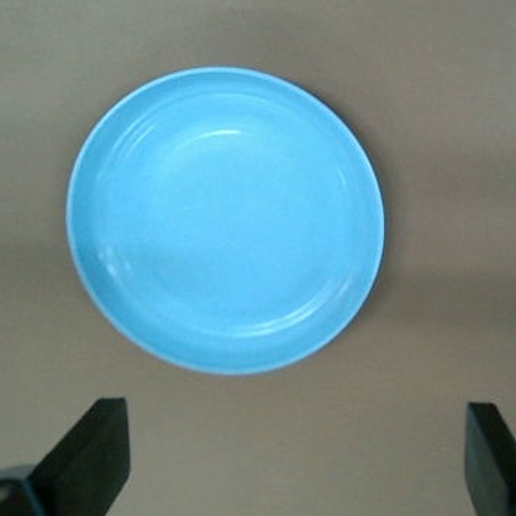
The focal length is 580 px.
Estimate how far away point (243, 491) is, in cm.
42.9
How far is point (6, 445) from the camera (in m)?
0.421
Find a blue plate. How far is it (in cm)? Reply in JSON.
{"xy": [226, 203], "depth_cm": 37.5}
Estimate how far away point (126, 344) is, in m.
0.404
